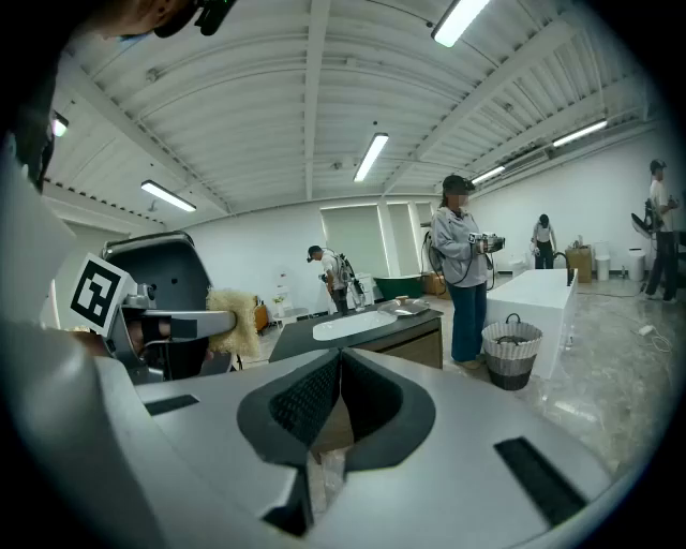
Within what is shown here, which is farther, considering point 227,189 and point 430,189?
point 430,189

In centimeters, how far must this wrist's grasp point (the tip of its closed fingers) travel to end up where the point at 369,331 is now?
64.2

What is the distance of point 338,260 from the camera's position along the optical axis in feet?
7.478

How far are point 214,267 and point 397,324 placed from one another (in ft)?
13.110

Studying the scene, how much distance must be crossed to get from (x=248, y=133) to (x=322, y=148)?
3.592ft

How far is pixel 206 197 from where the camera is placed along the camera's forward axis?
2.238 metres

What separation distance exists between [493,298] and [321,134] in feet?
8.986

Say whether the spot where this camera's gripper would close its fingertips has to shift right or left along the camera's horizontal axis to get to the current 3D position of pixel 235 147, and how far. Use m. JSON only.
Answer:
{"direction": "left", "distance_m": 1.424}

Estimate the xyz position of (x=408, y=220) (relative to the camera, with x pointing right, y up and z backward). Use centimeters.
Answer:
(187.4, 142.7, -430.9)

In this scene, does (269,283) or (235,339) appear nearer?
(235,339)

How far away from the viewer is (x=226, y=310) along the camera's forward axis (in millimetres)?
172

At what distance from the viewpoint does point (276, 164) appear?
2.240m

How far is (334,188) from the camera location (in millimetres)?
3536

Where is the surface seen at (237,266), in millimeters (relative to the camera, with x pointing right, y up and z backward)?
(-2351, 94, -3257)

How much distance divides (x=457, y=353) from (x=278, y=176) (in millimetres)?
3561

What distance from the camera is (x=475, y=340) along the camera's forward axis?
3.502 feet

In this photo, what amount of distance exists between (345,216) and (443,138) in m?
2.669

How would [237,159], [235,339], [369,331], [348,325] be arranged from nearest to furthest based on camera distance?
[235,339]
[369,331]
[348,325]
[237,159]

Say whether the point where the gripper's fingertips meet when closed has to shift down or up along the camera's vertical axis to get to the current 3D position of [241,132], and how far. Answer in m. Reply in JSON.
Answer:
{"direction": "up", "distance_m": 1.727}

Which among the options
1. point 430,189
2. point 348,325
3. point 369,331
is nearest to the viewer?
point 369,331

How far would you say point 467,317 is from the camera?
3.475 feet

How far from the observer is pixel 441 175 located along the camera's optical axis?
3.382 m

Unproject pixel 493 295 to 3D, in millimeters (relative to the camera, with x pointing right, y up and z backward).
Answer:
(1358, -223, -1143)

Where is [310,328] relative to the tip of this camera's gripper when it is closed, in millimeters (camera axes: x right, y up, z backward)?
(-175, -272, -766)

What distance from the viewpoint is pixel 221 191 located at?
8.195 ft

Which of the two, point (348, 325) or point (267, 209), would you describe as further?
point (267, 209)

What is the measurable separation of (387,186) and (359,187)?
67.9cm
